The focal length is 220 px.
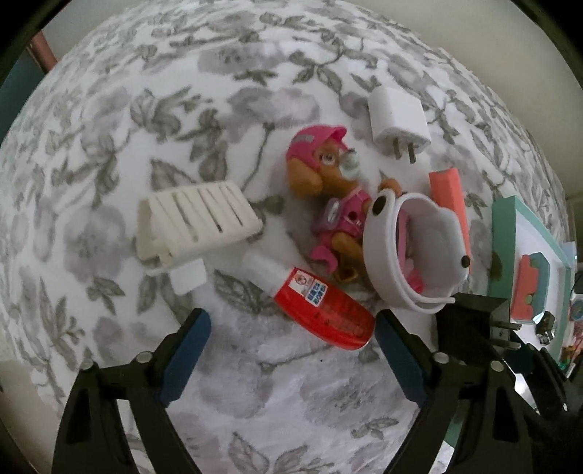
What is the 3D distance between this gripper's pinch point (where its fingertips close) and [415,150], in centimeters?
14.2

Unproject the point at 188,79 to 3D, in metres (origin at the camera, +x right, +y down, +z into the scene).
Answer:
(-0.084, -0.142, 0.131)

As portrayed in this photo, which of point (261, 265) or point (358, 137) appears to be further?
point (358, 137)

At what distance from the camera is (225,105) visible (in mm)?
131

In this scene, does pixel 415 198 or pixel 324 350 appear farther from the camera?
pixel 324 350

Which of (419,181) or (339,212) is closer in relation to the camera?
(339,212)

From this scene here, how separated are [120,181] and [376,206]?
0.16m

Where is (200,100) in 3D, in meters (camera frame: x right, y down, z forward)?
(-0.067, -0.112, 0.129)

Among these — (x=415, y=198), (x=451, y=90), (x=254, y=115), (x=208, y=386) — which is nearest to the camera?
(x=415, y=198)

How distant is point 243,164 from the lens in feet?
0.41

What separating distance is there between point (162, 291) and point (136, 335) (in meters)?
0.04

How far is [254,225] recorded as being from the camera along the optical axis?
0.330 feet

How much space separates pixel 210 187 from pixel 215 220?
18 millimetres

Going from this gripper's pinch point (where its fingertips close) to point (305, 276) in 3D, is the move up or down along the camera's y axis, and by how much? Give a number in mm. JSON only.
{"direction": "up", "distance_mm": 23}

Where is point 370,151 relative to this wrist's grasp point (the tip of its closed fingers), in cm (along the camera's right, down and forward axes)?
(5.5, -10.3, 0.6)

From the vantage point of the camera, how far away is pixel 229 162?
0.13 metres

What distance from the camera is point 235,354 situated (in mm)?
113

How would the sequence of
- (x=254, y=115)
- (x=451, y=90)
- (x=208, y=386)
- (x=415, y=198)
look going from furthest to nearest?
1. (x=451, y=90)
2. (x=254, y=115)
3. (x=208, y=386)
4. (x=415, y=198)

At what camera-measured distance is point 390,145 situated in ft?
0.44

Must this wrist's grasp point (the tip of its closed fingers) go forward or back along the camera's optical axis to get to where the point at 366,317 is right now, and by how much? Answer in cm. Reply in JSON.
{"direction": "back", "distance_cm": 2.9}

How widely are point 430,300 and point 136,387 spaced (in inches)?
4.76

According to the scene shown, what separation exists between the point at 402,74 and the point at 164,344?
28.6 centimetres

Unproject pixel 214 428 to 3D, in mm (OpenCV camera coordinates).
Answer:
(-49, 113, 104)

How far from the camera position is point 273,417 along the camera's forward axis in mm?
109

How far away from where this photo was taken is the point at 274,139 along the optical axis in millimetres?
131

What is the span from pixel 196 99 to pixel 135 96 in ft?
0.23

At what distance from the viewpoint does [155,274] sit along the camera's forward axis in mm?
113
